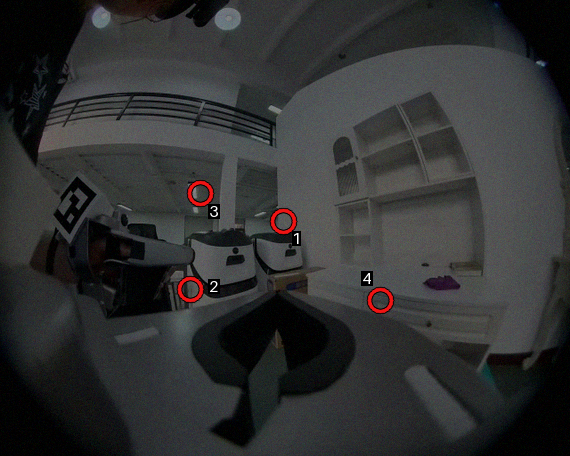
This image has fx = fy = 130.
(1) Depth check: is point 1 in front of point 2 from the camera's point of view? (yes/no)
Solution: no
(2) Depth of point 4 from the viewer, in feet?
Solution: The depth is 1.5 ft.
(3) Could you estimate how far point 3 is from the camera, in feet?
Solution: Around 12.4 ft.
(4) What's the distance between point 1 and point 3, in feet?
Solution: The distance is about 10.6 ft.
